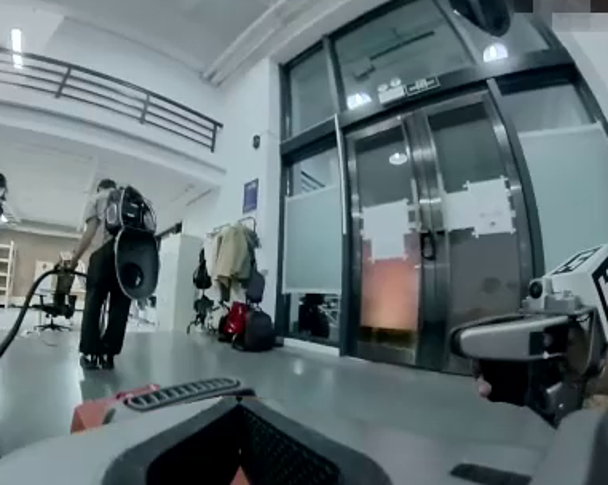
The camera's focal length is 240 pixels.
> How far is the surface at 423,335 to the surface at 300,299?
151cm
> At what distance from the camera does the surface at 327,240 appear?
295cm
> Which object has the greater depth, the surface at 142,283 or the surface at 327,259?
the surface at 327,259
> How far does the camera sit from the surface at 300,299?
308cm
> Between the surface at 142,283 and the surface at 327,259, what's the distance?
208cm
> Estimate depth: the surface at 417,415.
104cm
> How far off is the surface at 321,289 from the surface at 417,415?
189cm
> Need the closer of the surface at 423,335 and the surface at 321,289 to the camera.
the surface at 423,335
